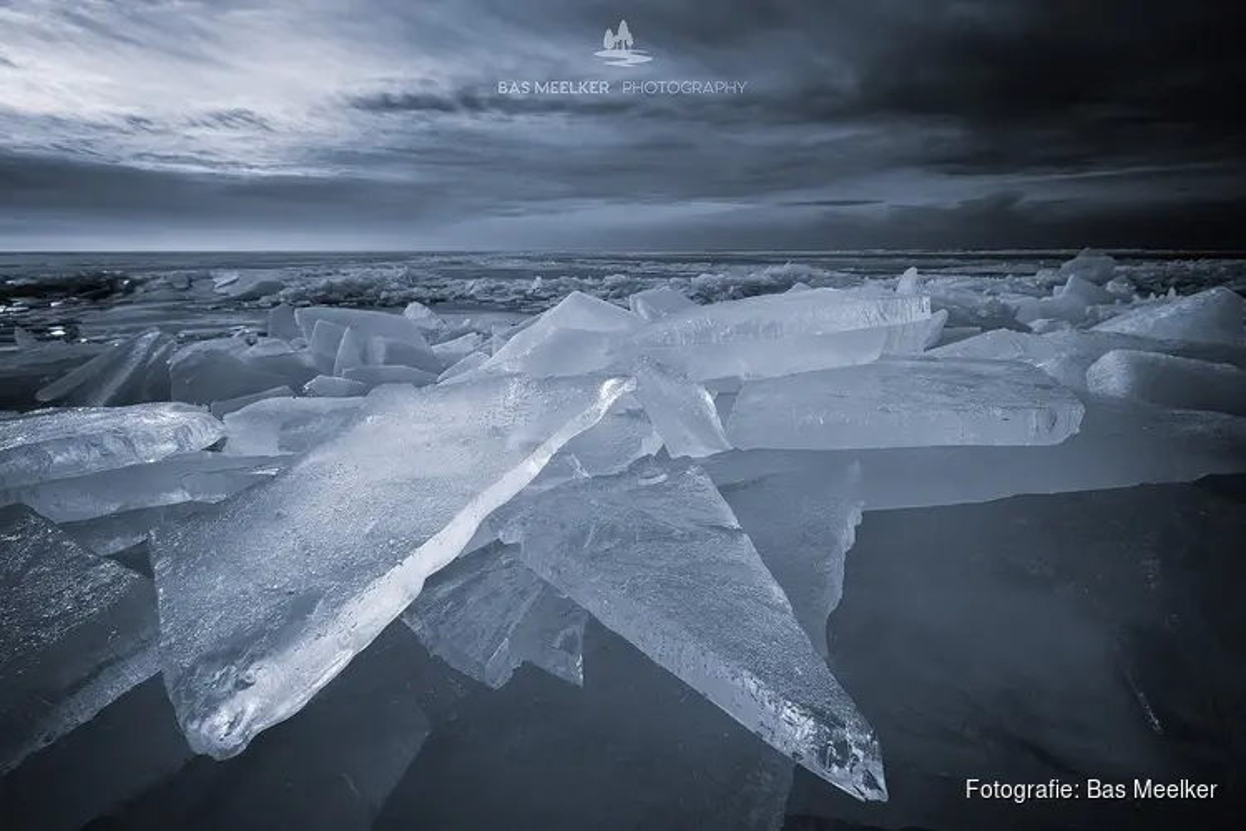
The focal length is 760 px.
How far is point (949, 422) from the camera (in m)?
1.45
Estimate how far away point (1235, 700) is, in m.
1.01
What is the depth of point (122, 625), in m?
1.05
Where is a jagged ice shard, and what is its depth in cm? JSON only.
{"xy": [344, 544], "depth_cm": 101.4}
